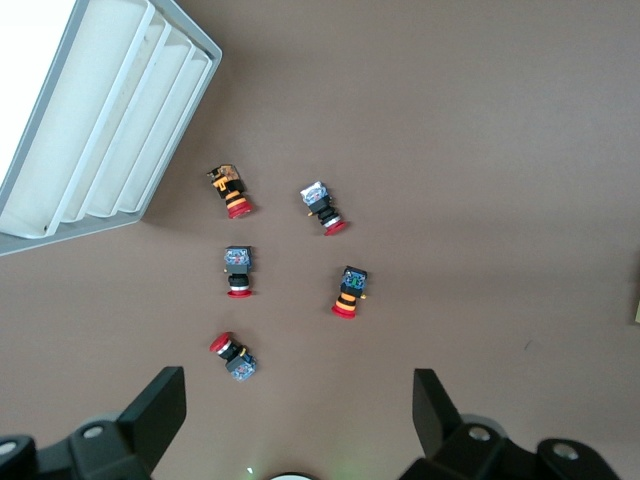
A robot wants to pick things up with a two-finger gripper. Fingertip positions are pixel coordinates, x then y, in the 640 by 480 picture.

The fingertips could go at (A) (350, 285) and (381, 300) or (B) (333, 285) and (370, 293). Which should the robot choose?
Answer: B

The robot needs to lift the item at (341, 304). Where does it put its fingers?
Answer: [[333, 285], [369, 296]]

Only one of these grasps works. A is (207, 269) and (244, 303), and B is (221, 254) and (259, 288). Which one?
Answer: B

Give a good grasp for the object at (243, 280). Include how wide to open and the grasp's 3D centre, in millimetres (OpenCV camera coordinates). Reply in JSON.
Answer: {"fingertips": [[224, 270], [258, 270]], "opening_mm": 54, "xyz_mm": [-128, 41, 610]}

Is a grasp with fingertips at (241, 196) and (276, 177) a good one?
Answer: No

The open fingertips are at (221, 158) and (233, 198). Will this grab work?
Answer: No

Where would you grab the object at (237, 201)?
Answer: [[218, 198], [248, 183]]

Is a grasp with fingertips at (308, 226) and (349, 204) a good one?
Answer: Yes

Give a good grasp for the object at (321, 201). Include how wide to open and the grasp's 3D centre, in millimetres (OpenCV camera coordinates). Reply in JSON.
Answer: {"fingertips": [[308, 217], [338, 200]], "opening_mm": 51, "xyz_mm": [0, -53, 586]}

